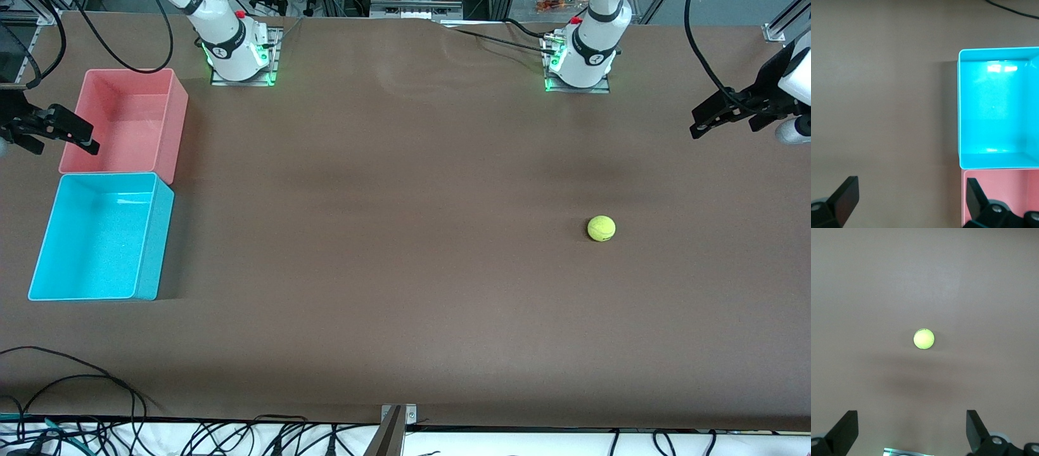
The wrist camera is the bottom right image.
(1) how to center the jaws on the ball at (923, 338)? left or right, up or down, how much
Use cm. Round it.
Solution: right by 1 centimeter, then up by 4 centimeters
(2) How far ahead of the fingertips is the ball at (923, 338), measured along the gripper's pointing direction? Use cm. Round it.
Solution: 43 centimeters
